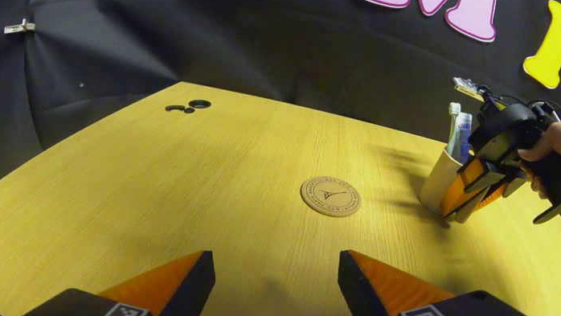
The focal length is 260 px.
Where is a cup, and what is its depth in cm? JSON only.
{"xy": [436, 178], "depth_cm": 33.4}
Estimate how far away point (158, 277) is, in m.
0.103
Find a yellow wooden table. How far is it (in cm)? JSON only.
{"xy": [184, 186], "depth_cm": 30.6}
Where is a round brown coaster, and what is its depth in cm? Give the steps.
Position in the image: (330, 197)
Endpoints: (301, 187), (359, 206)
Apparent size = √((359 − 301)² + (206 − 187)²) = 61 px
Actual size ≈ 8.4 cm
Depth = focal length × actual size / apparent size = 260 × 8.4 / 61 = 35.8 cm
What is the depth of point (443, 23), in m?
0.430
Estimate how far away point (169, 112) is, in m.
0.478
